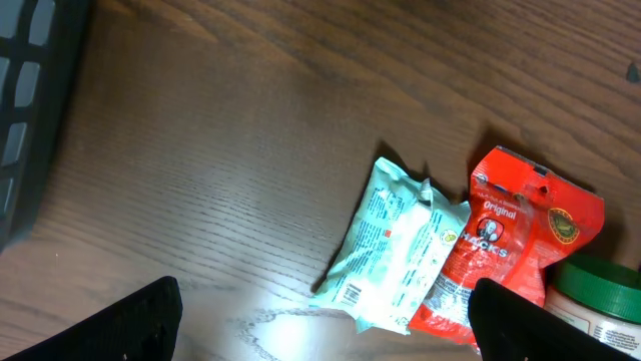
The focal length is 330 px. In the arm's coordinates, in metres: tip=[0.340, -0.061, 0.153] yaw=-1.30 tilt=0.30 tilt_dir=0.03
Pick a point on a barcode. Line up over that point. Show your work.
Barcode: at (353, 292)
Going straight down, the gripper lands at: (306, 188)
Gap right in the image ≈ 0.036 m
Gap up in the image ≈ -0.077 m
Image right, in the arm's axes = (cos(yaw), sin(yaw)) = (cos(-1.30), sin(-1.30)) = (0.267, -0.964)
Image up, in the arm's axes = (-sin(yaw), cos(yaw)) = (0.964, 0.267)
Move = gap right × image right + gap up × image up = 0.036 × (0.267, -0.964) + (-0.077) × (0.964, 0.267) = (-0.065, -0.055) m
Target = tip + move = (0.340, -0.061) + (-0.065, -0.055) = (0.275, -0.116) m
Distance to move = √((-0.065)² + (-0.055)²) = 0.085 m
Lined up to begin with (within 0.02 m)? 0.085 ≥ 0.02, so no
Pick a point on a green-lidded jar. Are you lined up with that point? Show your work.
Green-lidded jar: at (593, 297)
Going straight down, the gripper lands at: (306, 188)
Gap right in the image ≈ 0.201 m
Gap up in the image ≈ -0.068 m
Image right, in the arm's axes = (cos(yaw), sin(yaw)) = (cos(-1.30), sin(-1.30)) = (0.267, -0.964)
Image up, in the arm's axes = (-sin(yaw), cos(yaw)) = (0.964, 0.267)
Move = gap right × image right + gap up × image up = 0.201 × (0.267, -0.964) + (-0.068) × (0.964, 0.267) = (-0.012, -0.212) m
Target = tip + move = (0.340, -0.061) + (-0.012, -0.212) = (0.328, -0.273) m
Distance to move = √((-0.012)² + (-0.212)²) = 0.212 m
Lined up (within 0.02 m)? 0.212 ≥ 0.02, so no
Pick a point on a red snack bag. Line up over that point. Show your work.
Red snack bag: at (537, 217)
Going straight down, the gripper lands at: (306, 188)
Gap right in the image ≈ 0.168 m
Gap up in the image ≈ -0.015 m
Image right, in the arm's axes = (cos(yaw), sin(yaw)) = (cos(-1.30), sin(-1.30)) = (0.267, -0.964)
Image up, in the arm's axes = (-sin(yaw), cos(yaw)) = (0.964, 0.267)
Move = gap right × image right + gap up × image up = 0.168 × (0.267, -0.964) + (-0.015) × (0.964, 0.267) = (0.030, -0.166) m
Target = tip + move = (0.340, -0.061) + (0.030, -0.166) = (0.370, -0.227) m
Distance to move = √(0.030² + (-0.166)²) = 0.169 m
Lined up to begin with (within 0.02 m)? 0.169 ≥ 0.02, so no
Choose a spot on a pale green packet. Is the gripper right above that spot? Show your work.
Pale green packet: at (408, 225)
Going straight down, the gripper lands at: (306, 188)
Gap right in the image ≈ 0.073 m
Gap up in the image ≈ -0.022 m
Image right, in the arm's axes = (cos(yaw), sin(yaw)) = (cos(-1.30), sin(-1.30)) = (0.267, -0.964)
Image up, in the arm's axes = (-sin(yaw), cos(yaw)) = (0.964, 0.267)
Move = gap right × image right + gap up × image up = 0.073 × (0.267, -0.964) + (-0.022) × (0.964, 0.267) = (-0.002, -0.076) m
Target = tip + move = (0.340, -0.061) + (-0.002, -0.076) = (0.338, -0.137) m
Distance to move = √((-0.002)² + (-0.076)²) = 0.076 m
Lined up (within 0.02 m)? 0.076 ≥ 0.02, so no
